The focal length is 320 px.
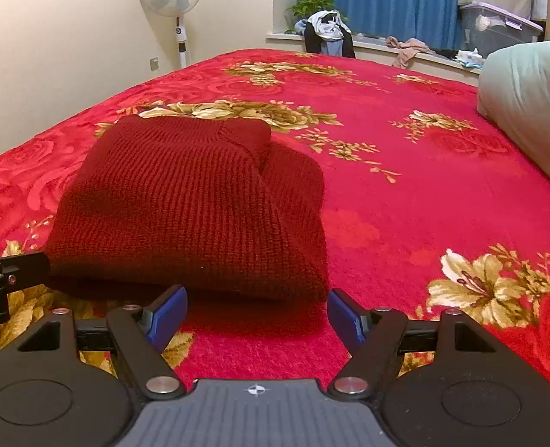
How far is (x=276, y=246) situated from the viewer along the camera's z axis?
22.7 centimetres

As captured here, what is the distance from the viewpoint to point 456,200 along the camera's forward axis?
1.390 ft

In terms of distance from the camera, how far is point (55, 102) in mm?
1313

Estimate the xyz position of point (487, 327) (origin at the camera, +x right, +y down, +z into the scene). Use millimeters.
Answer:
(206, 100, 246)

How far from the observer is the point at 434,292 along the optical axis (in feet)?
0.93

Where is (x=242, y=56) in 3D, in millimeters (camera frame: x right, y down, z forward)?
(-137, -748, 1296)

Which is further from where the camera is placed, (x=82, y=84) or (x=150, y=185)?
(x=82, y=84)

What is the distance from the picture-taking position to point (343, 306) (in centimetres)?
11.7

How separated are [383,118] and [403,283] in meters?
0.52

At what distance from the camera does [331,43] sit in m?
1.75

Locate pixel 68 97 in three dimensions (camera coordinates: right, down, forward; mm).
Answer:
(-1120, -691, 1381)

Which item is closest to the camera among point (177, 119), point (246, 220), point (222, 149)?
point (246, 220)

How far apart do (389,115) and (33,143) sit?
0.85m

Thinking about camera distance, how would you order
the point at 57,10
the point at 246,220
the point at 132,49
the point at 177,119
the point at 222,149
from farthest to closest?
the point at 132,49
the point at 57,10
the point at 177,119
the point at 222,149
the point at 246,220

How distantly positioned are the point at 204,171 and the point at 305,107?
0.52m

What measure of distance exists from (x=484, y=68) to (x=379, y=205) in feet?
2.73

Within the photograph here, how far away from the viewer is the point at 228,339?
0.797 ft

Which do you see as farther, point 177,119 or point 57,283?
point 177,119

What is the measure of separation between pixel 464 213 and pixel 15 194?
689 millimetres

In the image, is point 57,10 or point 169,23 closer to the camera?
point 57,10

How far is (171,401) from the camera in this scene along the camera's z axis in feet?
0.17

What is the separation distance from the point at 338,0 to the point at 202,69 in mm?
1778

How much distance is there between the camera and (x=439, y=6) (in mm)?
1813
